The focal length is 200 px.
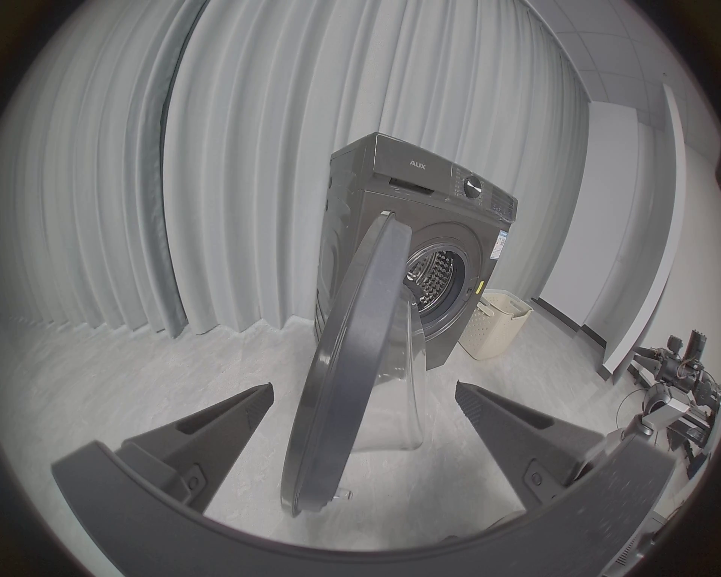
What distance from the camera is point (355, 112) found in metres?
0.653

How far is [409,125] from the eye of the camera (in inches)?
28.84

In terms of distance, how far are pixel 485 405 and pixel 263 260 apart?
2.925 feet

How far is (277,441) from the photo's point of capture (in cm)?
50.2

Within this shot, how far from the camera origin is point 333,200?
1.954 ft

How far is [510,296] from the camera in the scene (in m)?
1.095

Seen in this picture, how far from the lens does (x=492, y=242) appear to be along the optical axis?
587 mm

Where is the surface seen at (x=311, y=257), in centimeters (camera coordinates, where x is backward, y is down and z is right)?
(-88.9, -14.3, -22.0)

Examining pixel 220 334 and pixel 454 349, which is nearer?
pixel 220 334

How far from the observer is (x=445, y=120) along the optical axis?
74.5 cm

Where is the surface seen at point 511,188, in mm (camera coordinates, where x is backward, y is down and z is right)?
(-1021, -674, 1033)

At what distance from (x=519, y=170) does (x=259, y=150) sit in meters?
1.536

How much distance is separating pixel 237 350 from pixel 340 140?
1.008 m

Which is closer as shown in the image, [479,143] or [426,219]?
[426,219]

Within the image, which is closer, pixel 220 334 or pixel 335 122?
pixel 335 122

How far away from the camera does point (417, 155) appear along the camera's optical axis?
1.205ft

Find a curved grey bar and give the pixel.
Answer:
(360, 558)

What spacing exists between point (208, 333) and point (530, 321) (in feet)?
8.544
